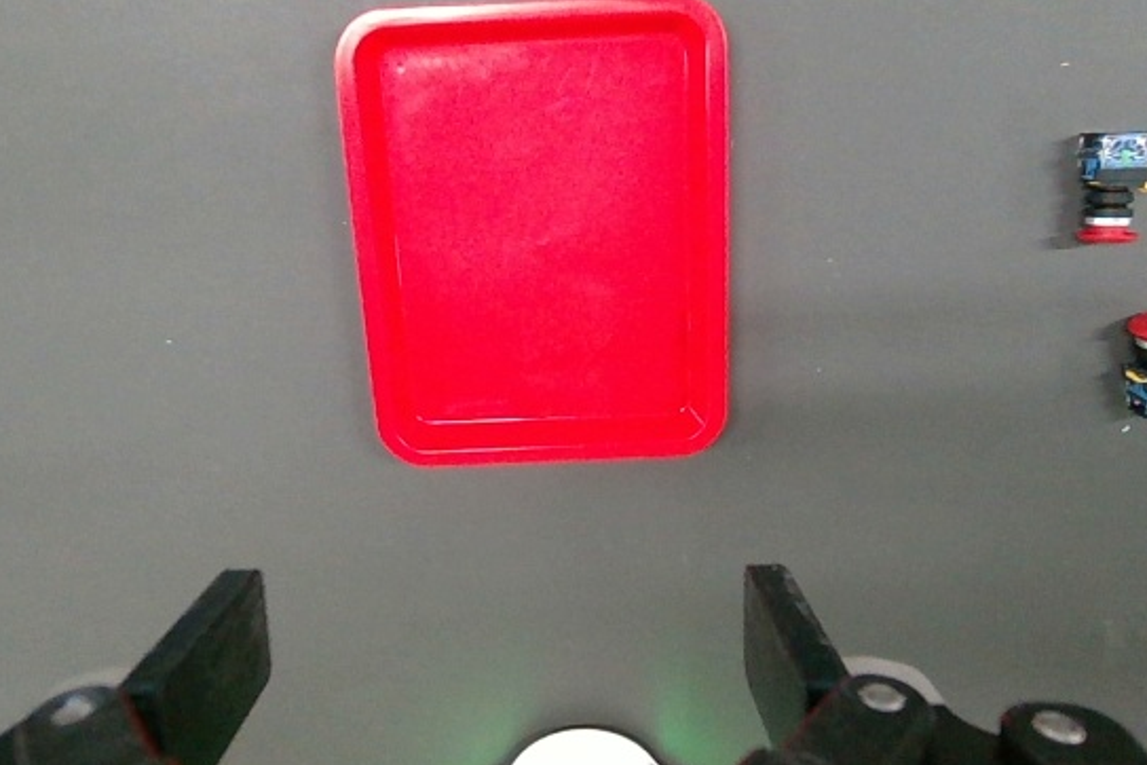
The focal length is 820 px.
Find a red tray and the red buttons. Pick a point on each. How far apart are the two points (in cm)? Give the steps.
Red tray: pixel (543, 229), depth ≈ 60.6 cm
Red buttons: pixel (1107, 184), depth ≈ 57.0 cm
Offset in the image plane ≈ 39.8 cm
Depth offset = 60.6 - 57.0 = 3.6 cm
Straight-line distance = √(offset in the image plane² + depth offset²) = √(39.8² + 3.6²) = 40.0 cm
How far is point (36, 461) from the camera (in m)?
0.663
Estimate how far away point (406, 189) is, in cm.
59.9
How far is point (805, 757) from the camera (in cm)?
8.9
